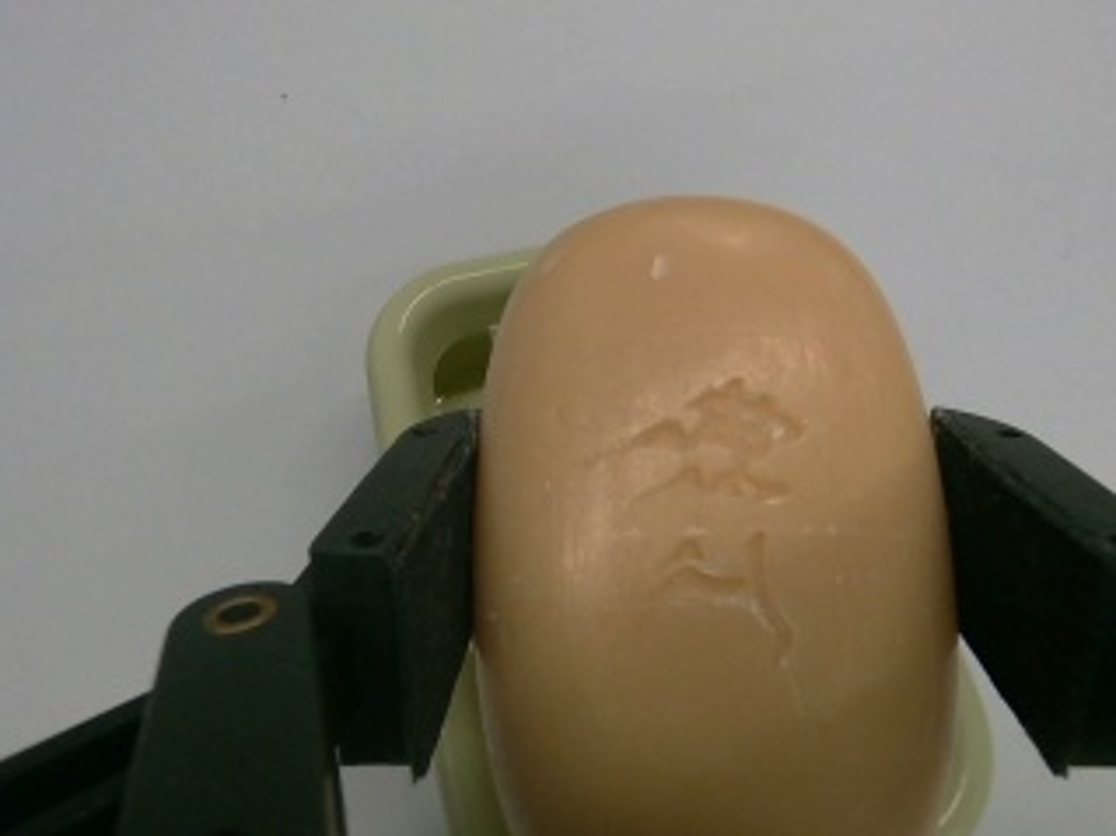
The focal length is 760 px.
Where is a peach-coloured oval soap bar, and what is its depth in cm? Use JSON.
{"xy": [715, 613], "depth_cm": 7.5}
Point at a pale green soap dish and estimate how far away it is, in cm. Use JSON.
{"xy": [439, 320], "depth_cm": 14.7}
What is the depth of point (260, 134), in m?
0.199
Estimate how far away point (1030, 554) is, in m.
0.076
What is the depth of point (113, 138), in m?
0.195
